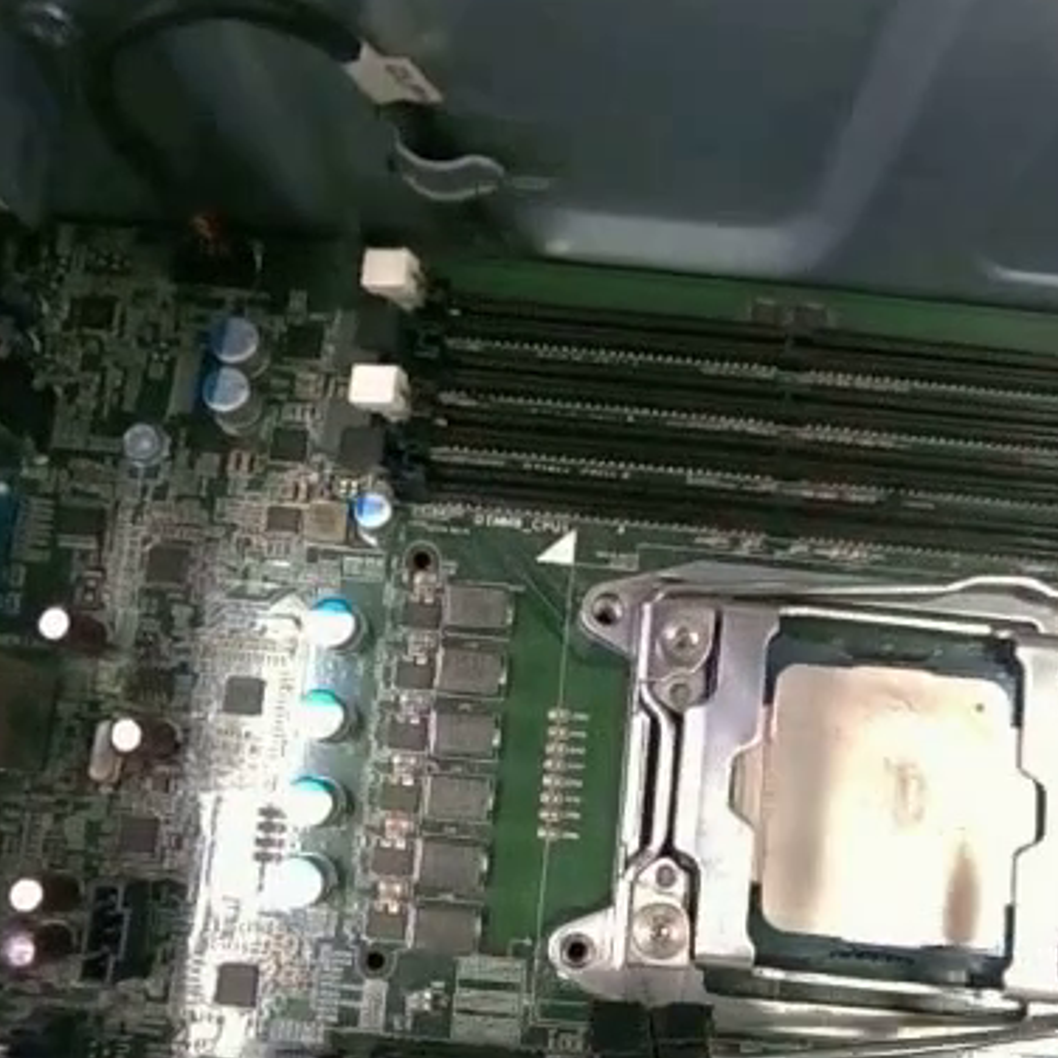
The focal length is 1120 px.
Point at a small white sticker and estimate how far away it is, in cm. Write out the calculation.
Pixel: (386, 77)
Edge pixels: (360, 49), (414, 103)
Apparent size = sqrt((414 - 360)^2 + (103 - 49)^2) = 76 px
Real size ≈ 1.0 cm
Depth = focal length * real size / apparent size = 1120 * 1.0 / 76 = 14.7 cm
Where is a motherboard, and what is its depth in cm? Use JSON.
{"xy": [521, 640], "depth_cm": 18.7}
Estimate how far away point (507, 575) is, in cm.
19.0
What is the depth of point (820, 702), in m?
0.180
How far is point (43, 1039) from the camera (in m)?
0.163
